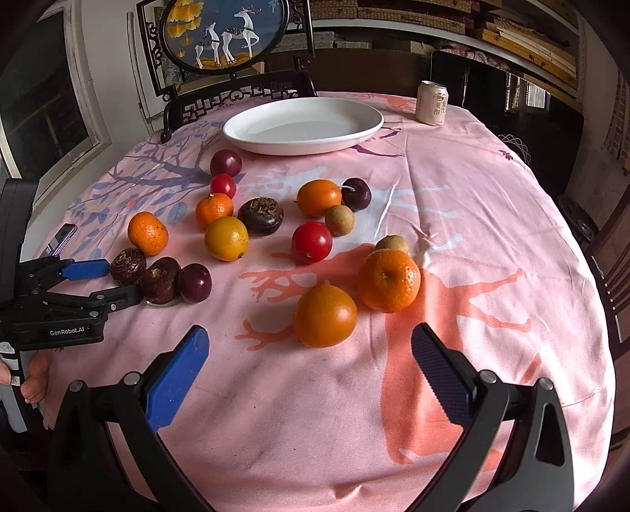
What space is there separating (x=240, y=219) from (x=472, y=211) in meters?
0.236

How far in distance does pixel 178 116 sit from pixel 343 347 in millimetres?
650

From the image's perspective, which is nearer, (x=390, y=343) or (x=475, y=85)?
(x=390, y=343)

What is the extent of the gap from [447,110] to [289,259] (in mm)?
621

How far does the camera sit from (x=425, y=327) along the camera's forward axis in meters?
0.099

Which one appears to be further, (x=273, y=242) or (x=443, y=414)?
(x=273, y=242)

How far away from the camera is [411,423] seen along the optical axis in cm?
10.5

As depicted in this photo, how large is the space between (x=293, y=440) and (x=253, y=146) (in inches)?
11.95

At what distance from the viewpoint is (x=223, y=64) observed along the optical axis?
16.25 inches

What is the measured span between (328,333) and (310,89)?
56.0 centimetres

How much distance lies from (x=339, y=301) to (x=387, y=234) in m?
0.101

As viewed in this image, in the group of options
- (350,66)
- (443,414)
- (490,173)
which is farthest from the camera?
(350,66)

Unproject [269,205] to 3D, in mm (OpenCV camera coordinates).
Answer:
(-37, -46, 210)

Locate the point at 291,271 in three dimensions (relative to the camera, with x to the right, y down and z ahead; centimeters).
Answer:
(-1.6, 1.1, 18.6)

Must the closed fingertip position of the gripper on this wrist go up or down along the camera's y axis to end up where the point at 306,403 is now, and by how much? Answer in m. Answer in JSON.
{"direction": "down", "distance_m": 0.047}

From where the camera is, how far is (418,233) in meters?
0.201

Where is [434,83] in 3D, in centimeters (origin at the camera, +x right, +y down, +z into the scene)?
(25.7, -36.5, 36.3)

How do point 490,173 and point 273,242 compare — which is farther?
point 490,173

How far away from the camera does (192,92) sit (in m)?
0.447

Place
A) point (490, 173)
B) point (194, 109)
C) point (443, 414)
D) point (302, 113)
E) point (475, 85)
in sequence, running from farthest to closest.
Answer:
point (475, 85)
point (194, 109)
point (302, 113)
point (490, 173)
point (443, 414)

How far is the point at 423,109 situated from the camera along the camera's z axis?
38.5 centimetres

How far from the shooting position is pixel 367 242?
199 mm

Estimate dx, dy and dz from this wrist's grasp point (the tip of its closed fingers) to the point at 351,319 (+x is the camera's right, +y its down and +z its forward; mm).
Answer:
(20, -2, 0)

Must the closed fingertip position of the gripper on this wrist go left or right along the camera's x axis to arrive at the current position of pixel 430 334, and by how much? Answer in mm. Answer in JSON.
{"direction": "right", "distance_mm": 50}

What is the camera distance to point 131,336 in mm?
149

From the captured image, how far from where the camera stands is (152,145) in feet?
1.510

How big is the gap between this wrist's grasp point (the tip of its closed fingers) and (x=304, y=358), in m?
0.028
